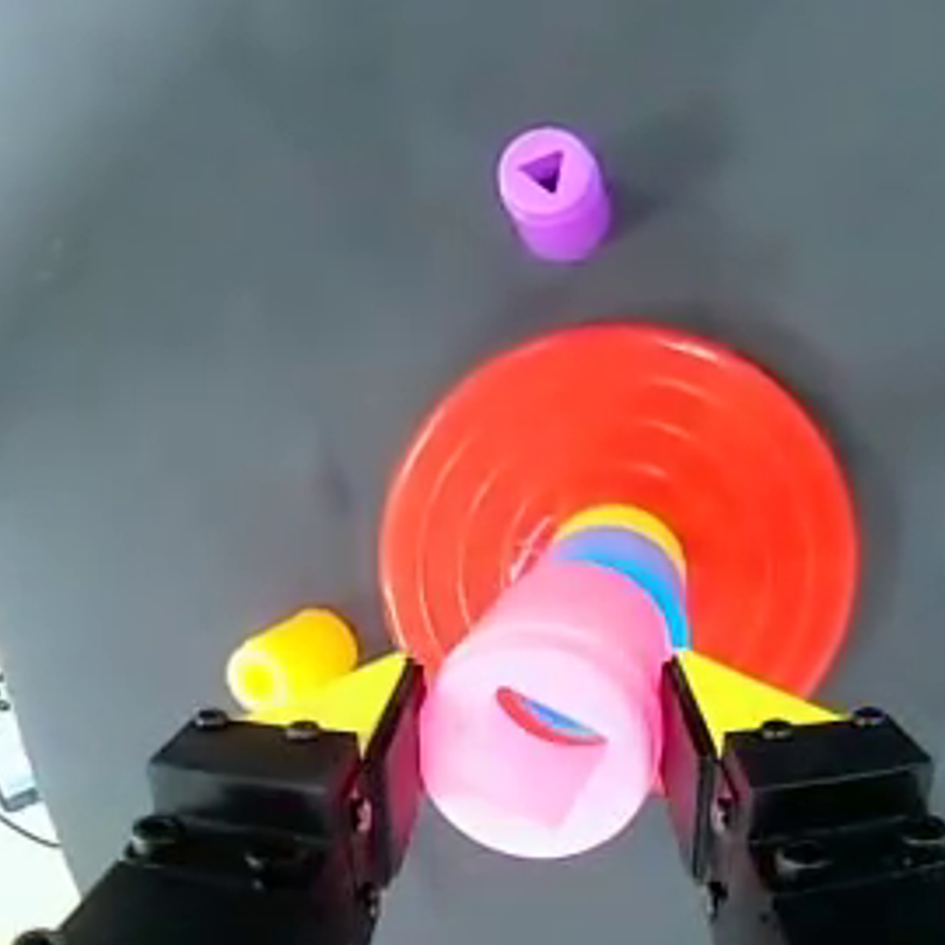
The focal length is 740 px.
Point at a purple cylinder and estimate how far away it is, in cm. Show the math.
Pixel: (551, 173)
Endpoints: (509, 216), (600, 171)
Size in the image = √((600 − 509)² + (216 − 171)²) = 102 px
Actual size ≈ 3.2 cm
Depth = focal length × actual size / size in the image = 740 × 3.2 / 102 = 23.2 cm
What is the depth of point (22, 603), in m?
0.301
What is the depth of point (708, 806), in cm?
8.2
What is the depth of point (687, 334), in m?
0.269
